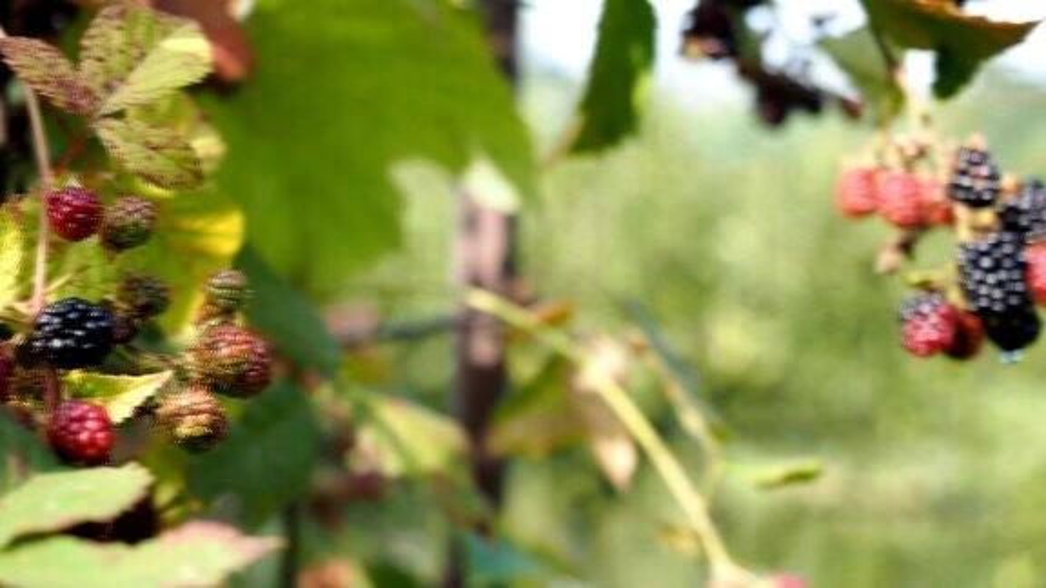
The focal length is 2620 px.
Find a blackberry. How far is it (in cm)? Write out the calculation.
Location: (999, 289)
Endpoints: (985, 240), (1017, 349)
Size in the image = √((1017 - 985)² + (349 - 240)²) = 114 px
Actual size ≈ 2.1 cm
Distance from the camera = focal length · actual size / size in the image = 2620 · 2.1 / 114 = 48.3 cm
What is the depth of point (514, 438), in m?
0.773
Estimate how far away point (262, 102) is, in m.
0.639
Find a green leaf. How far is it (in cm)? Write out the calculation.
Location: (262, 456)
Endpoints: (209, 499), (307, 400)
Size in the image = √((307 - 209)² + (499 - 400)²) = 139 px
Actual size ≈ 3.2 cm
Distance from the camera = focal length · actual size / size in the image = 2620 · 3.2 / 139 = 60.3 cm
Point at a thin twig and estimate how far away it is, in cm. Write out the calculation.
Location: (632, 427)
Endpoints: (487, 293), (749, 576)
Size in the image = √((749 - 487)² + (576 - 293)²) = 386 px
Actual size ≈ 10.4 cm
Distance from the camera = focal length · actual size / size in the image = 2620 · 10.4 / 386 = 70.6 cm
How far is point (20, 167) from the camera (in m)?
0.528
